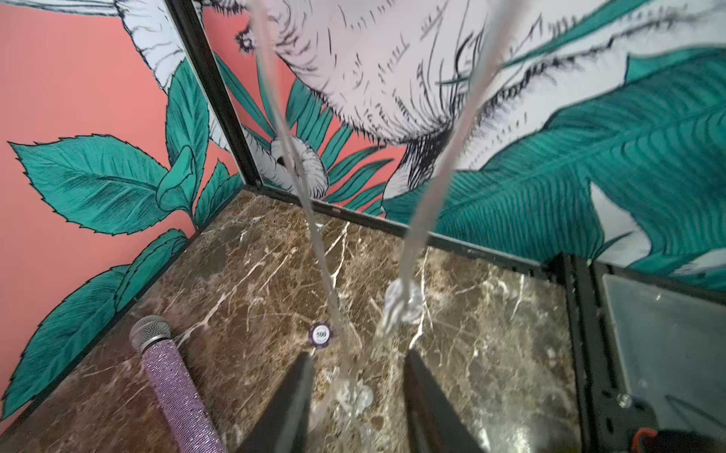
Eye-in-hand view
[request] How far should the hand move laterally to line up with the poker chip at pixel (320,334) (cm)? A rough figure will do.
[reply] The left-right offset of the poker chip at pixel (320,334) with respect to the end effector is 6 cm left.
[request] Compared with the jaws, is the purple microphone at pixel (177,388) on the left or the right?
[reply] To line up with the purple microphone at pixel (177,388), the gripper must shift left.
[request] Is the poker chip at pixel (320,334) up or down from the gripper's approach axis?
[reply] In the gripper frame, pointing straight at the poker chip at pixel (320,334) requires the gripper to move down.
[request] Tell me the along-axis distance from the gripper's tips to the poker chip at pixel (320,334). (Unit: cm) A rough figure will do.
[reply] Along the gripper's pointing direction, the poker chip at pixel (320,334) lies ahead of the fingertips by 23 cm.
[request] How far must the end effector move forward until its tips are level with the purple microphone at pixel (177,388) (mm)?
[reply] The remaining forward travel before the fingers are even with the purple microphone at pixel (177,388) is 147 mm.
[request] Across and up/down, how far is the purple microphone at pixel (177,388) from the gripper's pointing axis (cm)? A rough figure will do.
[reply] The sideways and vertical offset from the gripper's axis to the purple microphone at pixel (177,388) is 24 cm left and 26 cm down.
